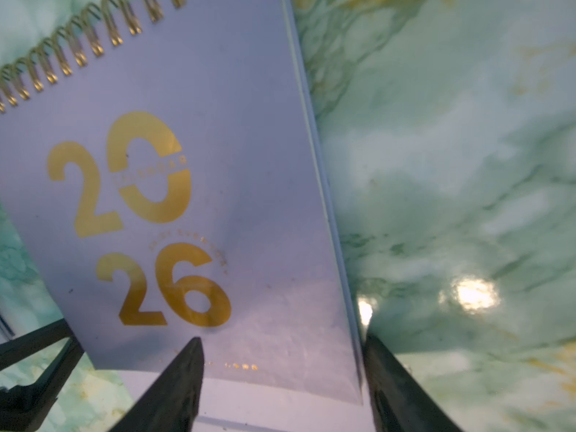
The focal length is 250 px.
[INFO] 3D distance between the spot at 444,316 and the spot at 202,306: 9.2 centimeters
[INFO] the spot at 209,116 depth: 7.6 centimeters
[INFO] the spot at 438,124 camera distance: 6.8 centimeters
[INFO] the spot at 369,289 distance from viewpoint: 9.0 centimeters
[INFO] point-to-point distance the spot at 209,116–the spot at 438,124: 6.6 centimeters
